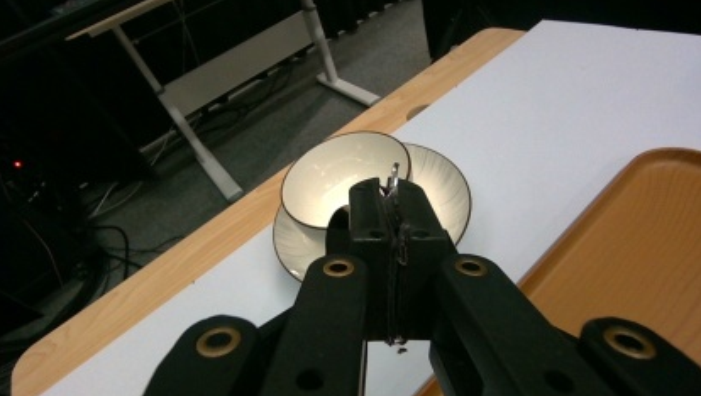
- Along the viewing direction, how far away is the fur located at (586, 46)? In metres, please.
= Not visible
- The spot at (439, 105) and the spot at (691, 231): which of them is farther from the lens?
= spot at (439, 105)
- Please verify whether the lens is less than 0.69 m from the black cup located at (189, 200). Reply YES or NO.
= Not in frame
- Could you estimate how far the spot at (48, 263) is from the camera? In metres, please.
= 1.203
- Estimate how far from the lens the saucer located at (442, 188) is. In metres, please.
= 0.346
